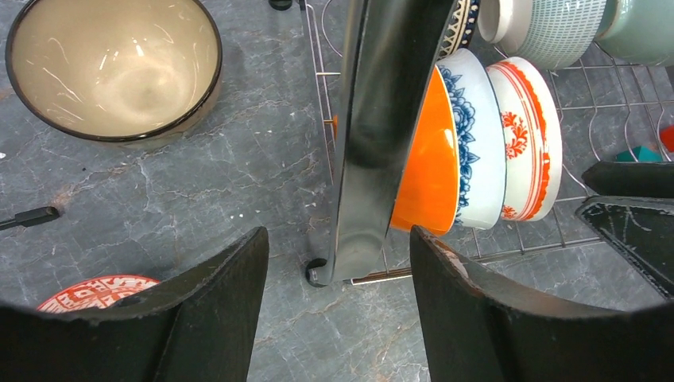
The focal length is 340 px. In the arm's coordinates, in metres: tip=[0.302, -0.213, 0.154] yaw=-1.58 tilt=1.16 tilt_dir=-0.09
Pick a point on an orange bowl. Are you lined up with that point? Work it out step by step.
Orange bowl: pixel (427, 202)
Where the gripper would land if lowered straight down: (337, 235)
Error right in the image ≈ 0.052 m
Error up in the image ≈ 0.020 m
Image right, in the arm's axes = (cos(yaw), sin(yaw)) = (cos(-1.58), sin(-1.58)) = (-0.009, -1.000)
Image up, in the arm's axes = (-sin(yaw), cos(yaw)) = (1.000, -0.009)
Move = error right × image right + error up × image up = 0.052 × (-0.009, -1.000) + 0.020 × (1.000, -0.009) = (0.020, -0.052) m
Target = tip + move = (0.302, -0.213) + (0.020, -0.052) = (0.322, -0.265) m
Distance to move = √(0.020² + (-0.052)²) = 0.056 m
Lined up (within 0.02 m)? 0.056 ≥ 0.02, so no
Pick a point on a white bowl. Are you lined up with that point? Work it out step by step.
White bowl: pixel (476, 113)
Where the gripper would land if lowered straight down: (337, 235)
Error right in the image ≈ 0.072 m
Error up in the image ≈ 0.064 m
Image right, in the arm's axes = (cos(yaw), sin(yaw)) = (cos(-1.58), sin(-1.58)) = (-0.009, -1.000)
Image up, in the arm's axes = (-sin(yaw), cos(yaw)) = (1.000, -0.009)
Move = error right × image right + error up × image up = 0.072 × (-0.009, -1.000) + 0.064 × (1.000, -0.009) = (0.063, -0.073) m
Target = tip + move = (0.302, -0.213) + (0.063, -0.073) = (0.365, -0.286) m
Distance to move = √(0.063² + (-0.073)²) = 0.096 m
Lined up (within 0.02 m)? 0.096 ≥ 0.02, so no
